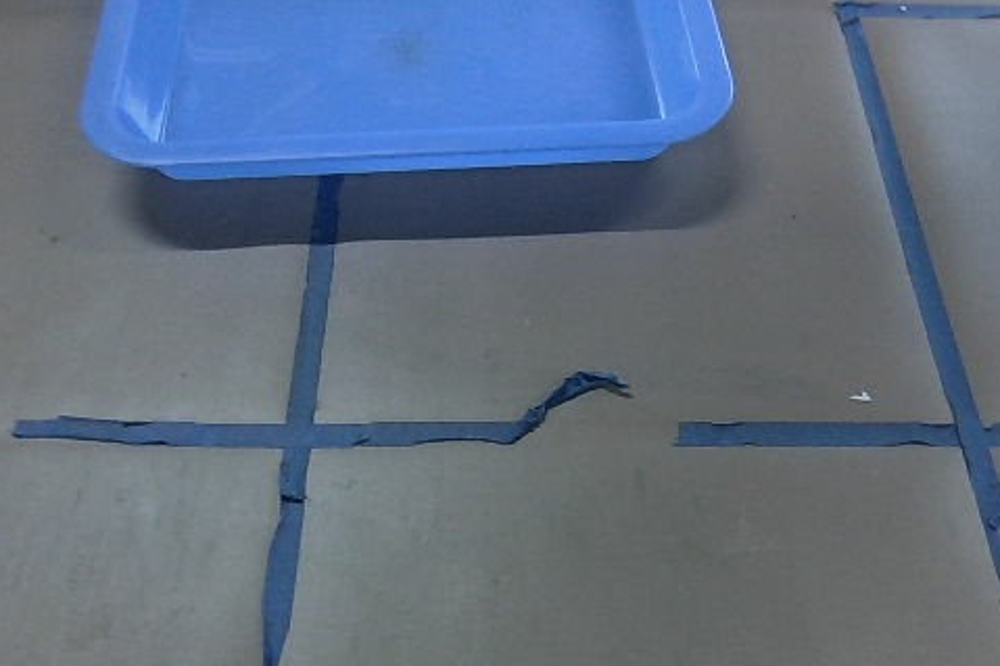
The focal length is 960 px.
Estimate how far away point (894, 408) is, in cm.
35.0
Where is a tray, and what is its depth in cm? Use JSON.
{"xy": [232, 69], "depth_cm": 44.8}
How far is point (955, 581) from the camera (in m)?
0.32
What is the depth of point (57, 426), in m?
0.35
